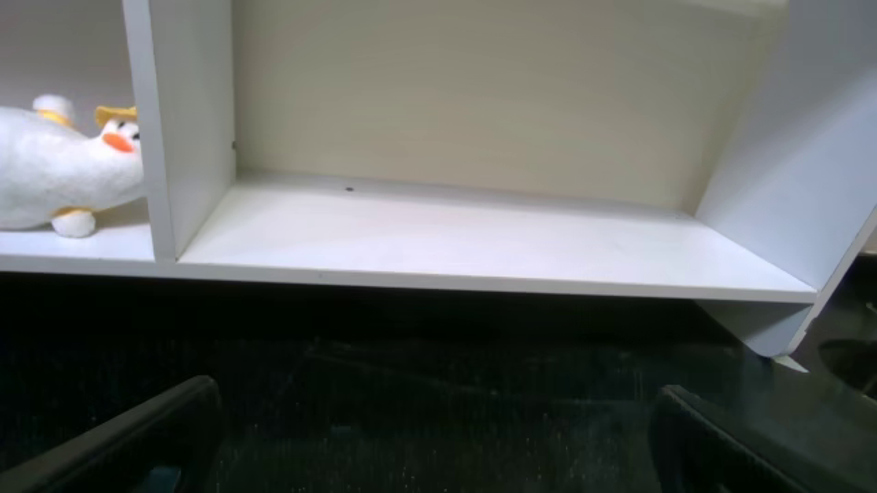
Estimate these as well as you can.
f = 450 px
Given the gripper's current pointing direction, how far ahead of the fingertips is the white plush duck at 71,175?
~20.5cm
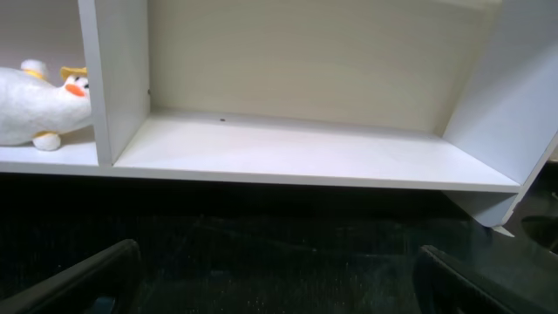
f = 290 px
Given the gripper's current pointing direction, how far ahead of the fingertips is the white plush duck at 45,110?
~20.5cm
